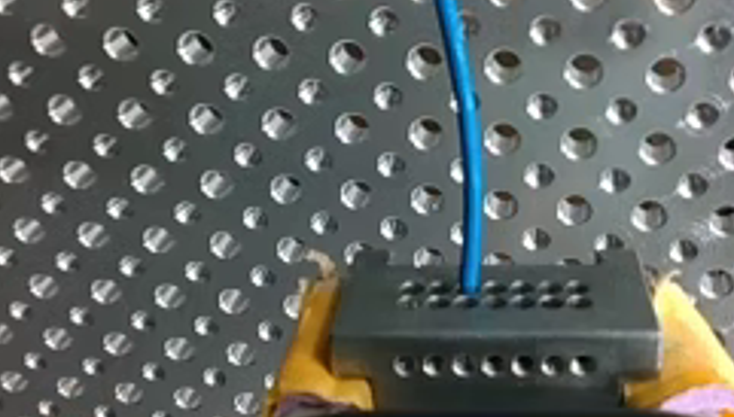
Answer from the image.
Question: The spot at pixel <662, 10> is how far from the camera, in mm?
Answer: Around 211 millimeters.

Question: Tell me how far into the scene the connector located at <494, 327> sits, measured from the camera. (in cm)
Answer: Close to 12.0 centimeters.

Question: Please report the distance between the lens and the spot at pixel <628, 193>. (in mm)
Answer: The spot at pixel <628, 193> sits about 236 millimeters away.

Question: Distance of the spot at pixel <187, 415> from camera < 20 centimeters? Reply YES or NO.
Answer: NO

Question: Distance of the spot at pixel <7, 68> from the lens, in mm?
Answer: Approximately 261 millimeters.

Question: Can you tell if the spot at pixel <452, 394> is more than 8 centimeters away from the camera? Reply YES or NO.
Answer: YES

